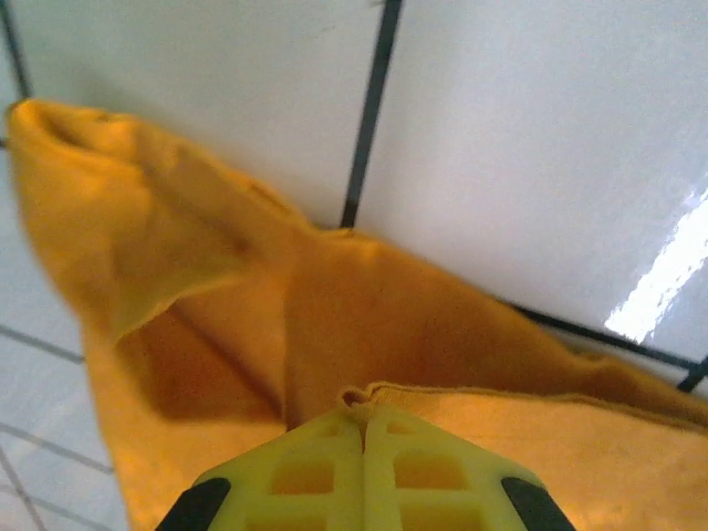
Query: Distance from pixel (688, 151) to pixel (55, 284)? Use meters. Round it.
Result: 0.18
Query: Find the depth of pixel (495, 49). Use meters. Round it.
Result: 0.09
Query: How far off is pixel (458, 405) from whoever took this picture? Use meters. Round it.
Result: 0.13
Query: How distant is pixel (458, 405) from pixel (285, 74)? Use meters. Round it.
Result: 0.10
